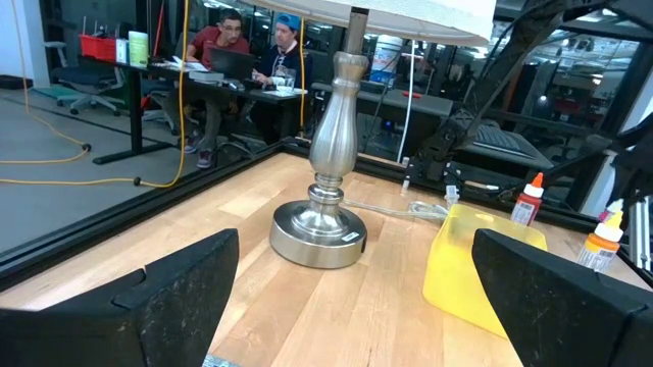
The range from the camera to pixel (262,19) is 2.91 m.
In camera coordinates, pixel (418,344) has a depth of 0.33 m.
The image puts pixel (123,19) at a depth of 3.51 m.
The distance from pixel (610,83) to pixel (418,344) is 3.91 m.
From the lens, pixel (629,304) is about 0.06 m away.
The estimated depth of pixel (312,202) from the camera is 0.44 m.
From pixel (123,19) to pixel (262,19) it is 1.76 m.
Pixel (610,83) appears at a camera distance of 3.06 m.
